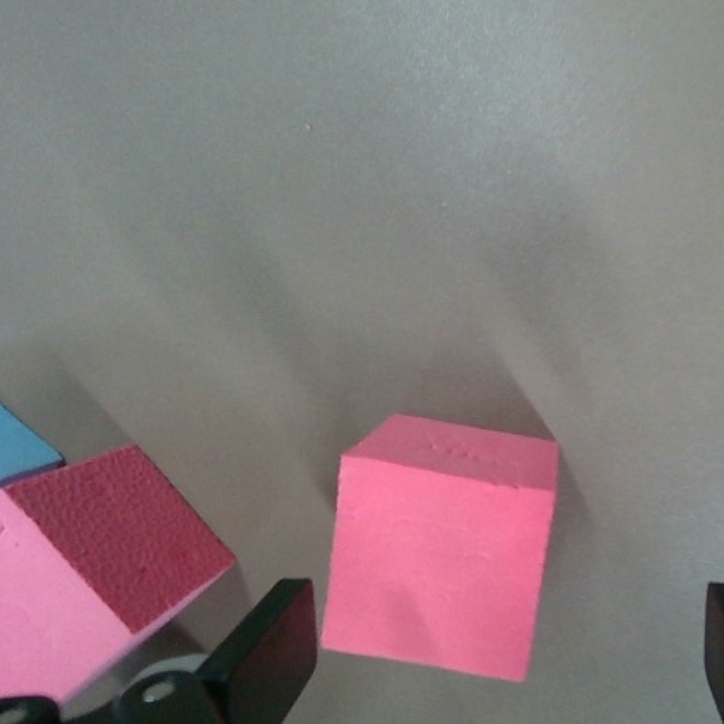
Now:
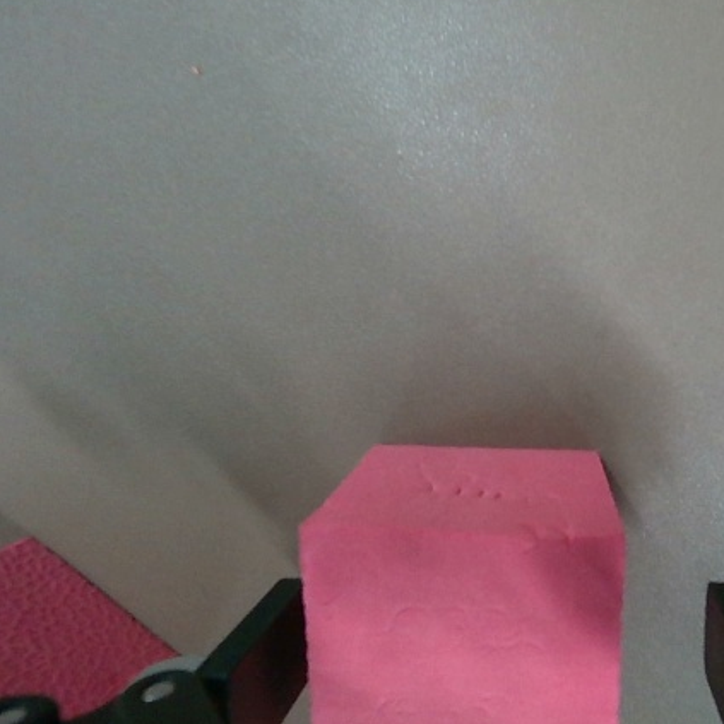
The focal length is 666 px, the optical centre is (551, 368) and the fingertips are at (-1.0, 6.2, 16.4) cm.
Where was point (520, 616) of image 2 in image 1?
[478, 537]
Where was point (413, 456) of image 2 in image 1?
[422, 424]
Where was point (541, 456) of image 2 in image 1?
[515, 439]
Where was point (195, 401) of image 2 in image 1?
[269, 363]
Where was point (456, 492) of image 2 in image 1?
[448, 451]
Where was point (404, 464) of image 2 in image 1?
[415, 429]
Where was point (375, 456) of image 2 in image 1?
[395, 420]
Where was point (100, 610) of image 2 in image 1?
[177, 504]
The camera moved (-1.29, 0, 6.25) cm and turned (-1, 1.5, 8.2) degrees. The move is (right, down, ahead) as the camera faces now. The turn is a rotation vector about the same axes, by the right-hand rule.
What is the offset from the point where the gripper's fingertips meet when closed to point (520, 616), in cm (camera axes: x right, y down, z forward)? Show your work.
Match in image 1: (478, 537)
Lens distortion: small
Corrected for the turn = (478, 537) rotated by (1, -1.5, -8.2) degrees = (485, 535)
Disparity in y = 535 − 616 = -81 px
Pixels from centre = 535 − 368 = 167 px
Depth = (focal length × move down − pixels from centre × move ahead) ÷ disparity = (666 × 0 − 167 × 6.25) ÷ (-81) = (0 − 1043.75) ÷ (-81) = -1043.75 ÷ (-81) = 12.9 cm
Right of the camera = (x − centre x) × depth ÷ focal length = (520 − 551) × 12.9 ÷ 666 = -0.6 cm
Down from the camera = (y − centre y) × depth ÷ focal length = (616 − 368) × 12.9 ÷ 666 = 4.8 cm
From the fingertips = (right, down, depth) − fingertips = (-0.6, 4.8, 12.9) − (-1.0, 6.2, 16.4) = (0.4, -1.4, -3.5) cm
Would closing now pinch that exact spot? maybe
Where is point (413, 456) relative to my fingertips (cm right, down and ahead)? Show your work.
Match in image 1: (422, 424)
Lens distortion: small
Corrected for the turn = (422, 424) rotated by (1, -1.5, -8.2) degrees = (413, 432)
Disparity in y = 432 − 456 = -24 px
Pixels from centre = 432 − 368 = 64 px
Depth = (focal length × move down − pixels from centre × move ahead) ÷ disparity = (666 × 0 − 64 × 6.25) ÷ (-24) = (0 − 400) ÷ (-24) = -400 ÷ (-24) = 16.7 cm
Right of the camera = (x − centre x) × depth ÷ focal length = (413 − 551) × 16.7 ÷ 666 = -3.5 cm
Down from the camera = (y − centre y) × depth ÷ focal length = (456 − 368) × 16.7 ÷ 666 = 2.2 cm
From the fingertips = (right, down, depth) − fingertips = (-3.5, 2.2, 16.7) − (-1.0, 6.2, 16.4) = (-2.5, -4.0, 0.3) cm
Would closing now pinch that exact spot? no
